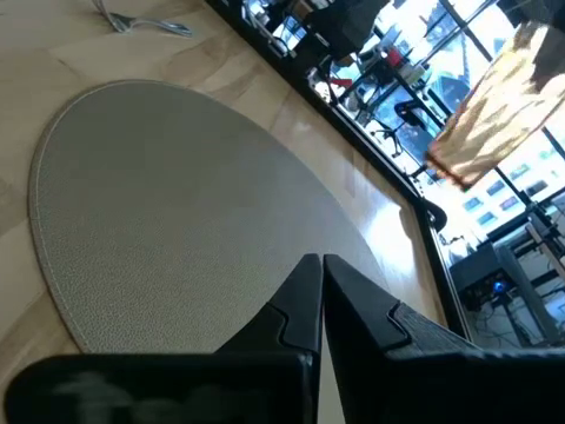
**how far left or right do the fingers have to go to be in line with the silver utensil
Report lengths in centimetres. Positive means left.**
18.8

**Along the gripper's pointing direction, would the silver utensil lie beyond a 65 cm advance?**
no

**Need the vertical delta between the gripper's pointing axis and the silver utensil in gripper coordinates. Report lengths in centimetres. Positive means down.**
-10.0

